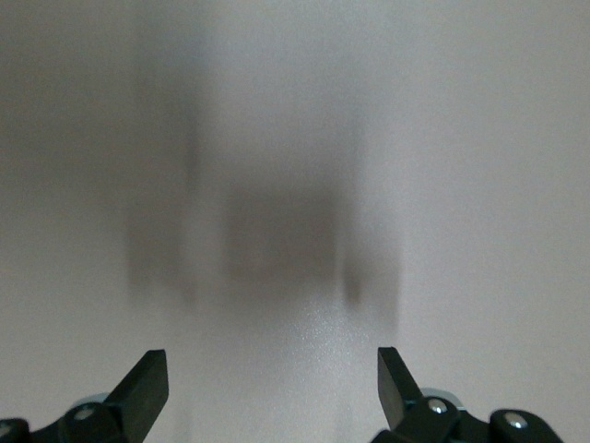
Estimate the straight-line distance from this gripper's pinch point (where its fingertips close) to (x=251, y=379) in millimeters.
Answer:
44

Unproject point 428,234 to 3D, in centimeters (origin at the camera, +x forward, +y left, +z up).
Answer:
(19.9, -7.3, -0.7)

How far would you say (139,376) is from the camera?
4.92 inches

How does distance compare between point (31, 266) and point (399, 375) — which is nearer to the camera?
point (399, 375)

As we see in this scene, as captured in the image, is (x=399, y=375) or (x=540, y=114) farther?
(x=540, y=114)

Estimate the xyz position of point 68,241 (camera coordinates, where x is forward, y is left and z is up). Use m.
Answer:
(0.192, 0.124, -0.010)

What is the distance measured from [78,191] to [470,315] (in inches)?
8.93

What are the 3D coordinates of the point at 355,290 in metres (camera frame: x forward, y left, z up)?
(0.199, -0.032, -0.037)

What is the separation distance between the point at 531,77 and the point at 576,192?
6.8 cm

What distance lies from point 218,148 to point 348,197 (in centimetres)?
7.7

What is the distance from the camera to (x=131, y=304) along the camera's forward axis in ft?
0.636

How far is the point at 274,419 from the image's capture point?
0.645 ft

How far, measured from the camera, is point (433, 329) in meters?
0.200

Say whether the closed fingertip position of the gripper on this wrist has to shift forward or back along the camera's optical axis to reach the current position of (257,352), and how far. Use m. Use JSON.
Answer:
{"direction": "forward", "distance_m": 0.032}

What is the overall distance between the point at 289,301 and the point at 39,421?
0.153m

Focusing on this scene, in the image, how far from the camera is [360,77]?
196 millimetres

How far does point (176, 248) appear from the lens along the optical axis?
195 millimetres

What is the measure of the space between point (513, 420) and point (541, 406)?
145mm

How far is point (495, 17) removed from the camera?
19.4 centimetres

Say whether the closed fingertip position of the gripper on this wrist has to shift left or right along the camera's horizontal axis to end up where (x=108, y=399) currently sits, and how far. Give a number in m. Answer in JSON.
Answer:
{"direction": "left", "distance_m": 0.050}

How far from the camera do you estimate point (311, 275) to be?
0.651 ft

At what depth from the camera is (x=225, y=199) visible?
0.639 feet

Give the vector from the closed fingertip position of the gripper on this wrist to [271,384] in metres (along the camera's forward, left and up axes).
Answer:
(0.032, 0.003, -0.029)

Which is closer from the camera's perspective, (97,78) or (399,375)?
(399,375)

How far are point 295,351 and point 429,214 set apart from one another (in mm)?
106
